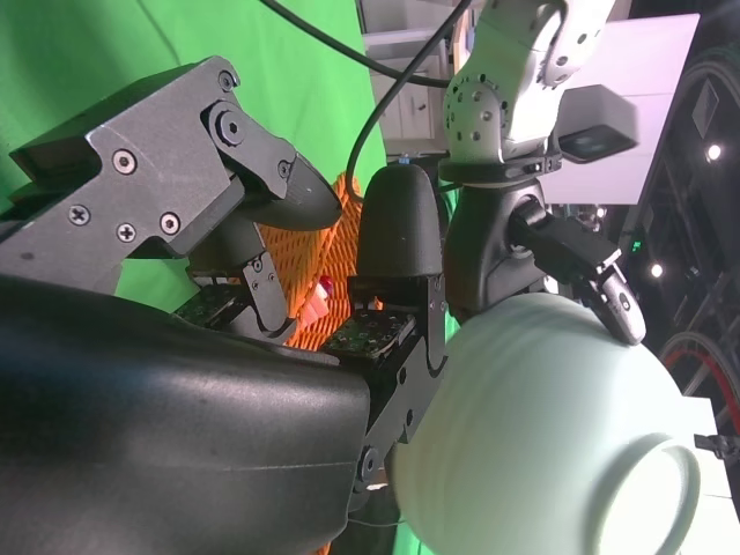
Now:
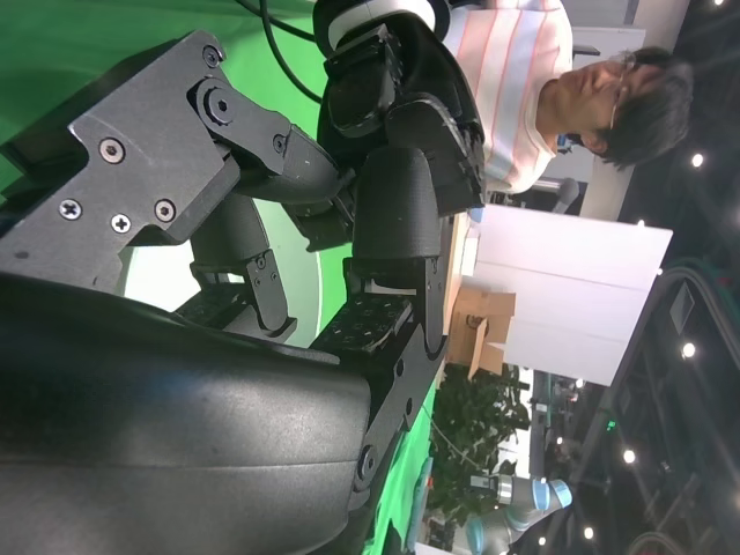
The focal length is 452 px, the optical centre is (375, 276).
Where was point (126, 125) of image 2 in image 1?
moved
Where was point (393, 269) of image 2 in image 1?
moved
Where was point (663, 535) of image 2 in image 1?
[693, 333]
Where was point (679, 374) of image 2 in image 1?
[704, 178]
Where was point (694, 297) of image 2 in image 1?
[718, 94]
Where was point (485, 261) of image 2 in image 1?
hidden
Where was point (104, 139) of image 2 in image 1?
moved
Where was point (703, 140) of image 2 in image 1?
out of view
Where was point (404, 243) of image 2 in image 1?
moved
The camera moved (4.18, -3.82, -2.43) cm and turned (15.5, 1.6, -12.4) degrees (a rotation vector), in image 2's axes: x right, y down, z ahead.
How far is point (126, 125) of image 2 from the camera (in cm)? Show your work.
In image 1: it moved, so can't triangulate
Depth ≈ 8.8 cm
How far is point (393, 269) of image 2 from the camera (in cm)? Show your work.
In image 1: it moved, so can't triangulate
Depth ≈ 14.5 cm
